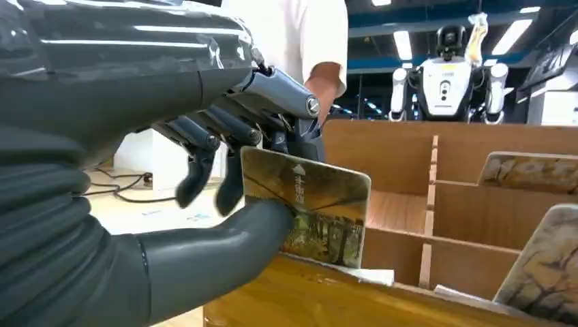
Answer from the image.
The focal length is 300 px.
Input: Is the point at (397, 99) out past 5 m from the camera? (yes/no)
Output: No
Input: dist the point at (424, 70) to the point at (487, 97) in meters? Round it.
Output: Estimated: 0.4 m.
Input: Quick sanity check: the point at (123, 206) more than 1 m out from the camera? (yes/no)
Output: No
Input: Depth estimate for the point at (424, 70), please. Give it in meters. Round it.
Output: 1.9 m, roughly.
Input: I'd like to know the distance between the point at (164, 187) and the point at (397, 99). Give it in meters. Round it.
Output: roughly 1.8 m
